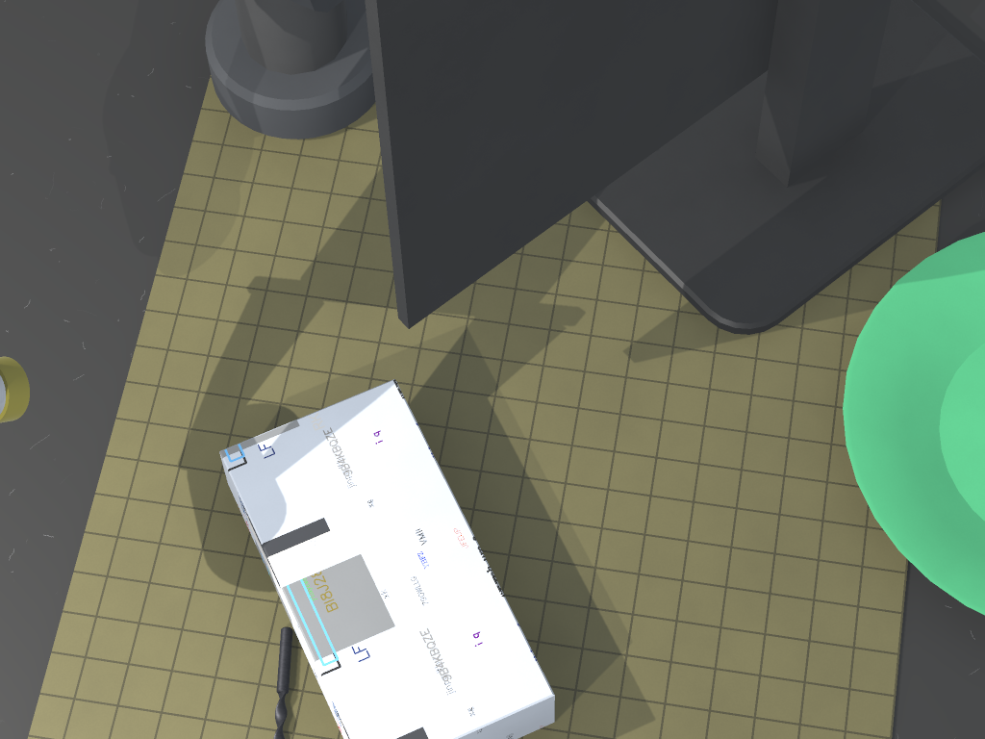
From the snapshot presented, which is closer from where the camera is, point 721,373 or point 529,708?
point 529,708

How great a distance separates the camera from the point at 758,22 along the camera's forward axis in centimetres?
112.7

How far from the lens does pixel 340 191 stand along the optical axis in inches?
49.02

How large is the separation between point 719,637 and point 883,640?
0.08 meters

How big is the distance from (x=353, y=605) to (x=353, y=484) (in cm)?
6.3

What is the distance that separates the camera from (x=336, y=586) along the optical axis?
3.596ft

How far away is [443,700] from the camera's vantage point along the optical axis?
3.504ft

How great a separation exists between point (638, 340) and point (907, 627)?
0.663 ft

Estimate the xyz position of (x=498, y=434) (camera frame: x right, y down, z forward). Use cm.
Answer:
(0.3, 3.3, 117.5)

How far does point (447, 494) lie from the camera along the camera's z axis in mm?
1118

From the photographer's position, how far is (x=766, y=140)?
1217mm

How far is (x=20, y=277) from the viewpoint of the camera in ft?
4.02

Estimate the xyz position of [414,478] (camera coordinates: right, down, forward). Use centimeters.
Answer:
(-3.8, 5.2, 112.2)

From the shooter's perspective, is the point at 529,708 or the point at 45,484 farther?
the point at 45,484

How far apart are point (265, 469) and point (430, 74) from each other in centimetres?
25.7

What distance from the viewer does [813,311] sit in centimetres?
120.6

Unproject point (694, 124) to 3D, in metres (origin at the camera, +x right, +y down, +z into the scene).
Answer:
(0.108, -0.131, 1.250)

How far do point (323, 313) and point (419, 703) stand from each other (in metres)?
0.24

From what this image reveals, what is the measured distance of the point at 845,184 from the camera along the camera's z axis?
1.23 metres

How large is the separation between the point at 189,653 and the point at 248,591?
0.138ft
